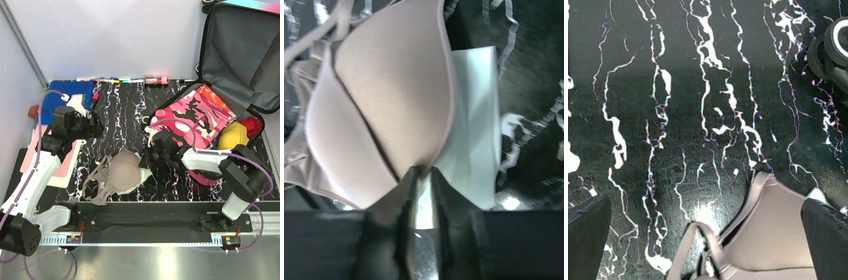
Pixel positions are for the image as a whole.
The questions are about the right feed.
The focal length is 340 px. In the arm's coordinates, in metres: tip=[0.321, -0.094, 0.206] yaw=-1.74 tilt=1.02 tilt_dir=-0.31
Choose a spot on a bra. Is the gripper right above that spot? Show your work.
Bra: at (779, 245)
Spot straight below the gripper: (665, 207)
Offset right in the picture ~ 0.121 m
Offset up in the picture ~ -0.038 m
Picture right, in the arm's axes = (cos(yaw), sin(yaw)) = (cos(-1.74), sin(-1.74)) = (-0.168, -0.986)
Picture up, in the arm's axes = (-sin(yaw), cos(yaw)) = (0.986, -0.168)
Move = offset right * picture right + offset up * picture up = 0.121 * (-0.168, -0.986) + (-0.038) * (0.986, -0.168) = (-0.058, -0.113) m
New position = tip + move = (0.321, -0.094) + (-0.058, -0.113) = (0.263, -0.207) m
Length of the move = sqrt((-0.058)**2 + (-0.113)**2) = 0.127 m
Lined up (within 0.02 m)? 0.127 >= 0.02, so no
